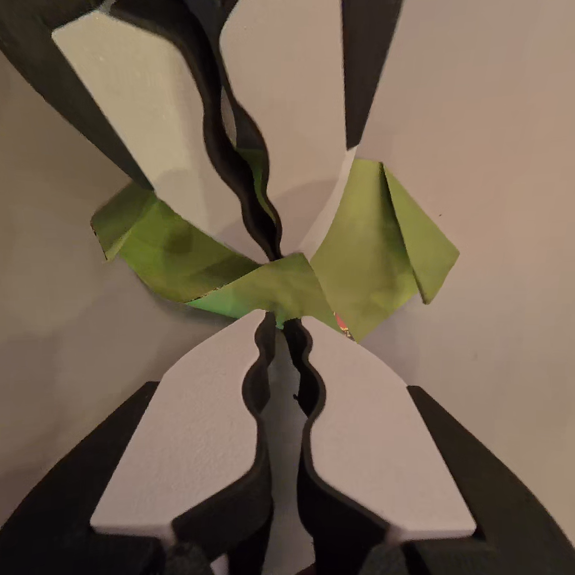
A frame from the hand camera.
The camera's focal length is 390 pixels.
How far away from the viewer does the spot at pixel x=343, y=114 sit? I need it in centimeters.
10 cm
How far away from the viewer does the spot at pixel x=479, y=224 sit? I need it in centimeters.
17 cm
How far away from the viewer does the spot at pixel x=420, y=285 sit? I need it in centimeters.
15 cm
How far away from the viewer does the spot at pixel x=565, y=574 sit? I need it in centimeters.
5 cm
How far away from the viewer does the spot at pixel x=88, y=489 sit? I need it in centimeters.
6 cm
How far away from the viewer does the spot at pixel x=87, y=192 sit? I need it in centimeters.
16 cm
